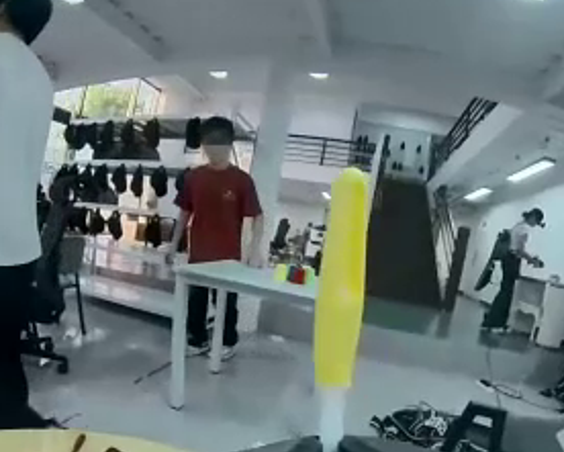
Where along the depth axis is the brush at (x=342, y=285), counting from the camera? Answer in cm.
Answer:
10.1 centimeters, roughly.
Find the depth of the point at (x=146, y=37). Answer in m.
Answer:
Somewhere near 3.093 meters.
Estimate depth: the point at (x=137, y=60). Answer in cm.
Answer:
It's about 350.4 centimeters away.
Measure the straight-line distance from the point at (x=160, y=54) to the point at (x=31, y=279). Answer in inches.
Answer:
My estimate is 112.0 inches.
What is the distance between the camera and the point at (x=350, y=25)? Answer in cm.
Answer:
262.1 centimeters, roughly.
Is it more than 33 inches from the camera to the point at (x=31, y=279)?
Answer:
Yes.
